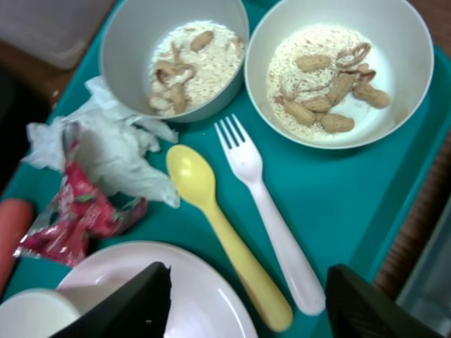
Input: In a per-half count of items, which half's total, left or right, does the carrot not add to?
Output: Right.
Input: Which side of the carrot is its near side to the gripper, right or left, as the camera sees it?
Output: Right.
